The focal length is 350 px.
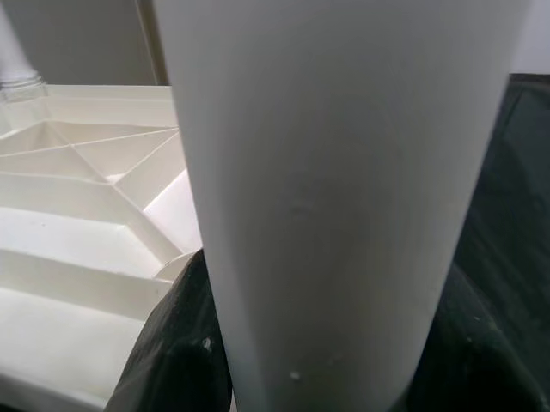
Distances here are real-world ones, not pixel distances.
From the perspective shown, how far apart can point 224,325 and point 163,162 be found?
203 mm

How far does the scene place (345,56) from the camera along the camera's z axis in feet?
0.146

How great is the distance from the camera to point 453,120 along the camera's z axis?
0.167 feet

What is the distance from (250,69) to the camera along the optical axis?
0.154ft

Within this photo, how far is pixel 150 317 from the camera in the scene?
6.6 cm

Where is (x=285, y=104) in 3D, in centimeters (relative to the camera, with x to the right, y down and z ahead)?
(0.1, -1.3, 4.8)

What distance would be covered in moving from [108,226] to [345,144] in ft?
0.626

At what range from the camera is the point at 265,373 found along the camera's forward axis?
6.0cm

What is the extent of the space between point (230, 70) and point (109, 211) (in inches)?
7.22

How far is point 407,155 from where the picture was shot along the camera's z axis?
52mm

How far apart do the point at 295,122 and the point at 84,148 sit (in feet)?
0.819

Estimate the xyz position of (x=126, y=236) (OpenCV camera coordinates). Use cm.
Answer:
(-8.5, 2.0, 19.8)

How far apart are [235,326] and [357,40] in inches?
1.86

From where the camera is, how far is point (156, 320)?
0.062 meters

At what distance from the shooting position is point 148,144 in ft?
0.849

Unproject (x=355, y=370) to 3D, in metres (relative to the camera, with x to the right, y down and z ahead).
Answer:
(0.013, 0.027, 0.056)

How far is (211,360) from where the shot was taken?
0.192 ft
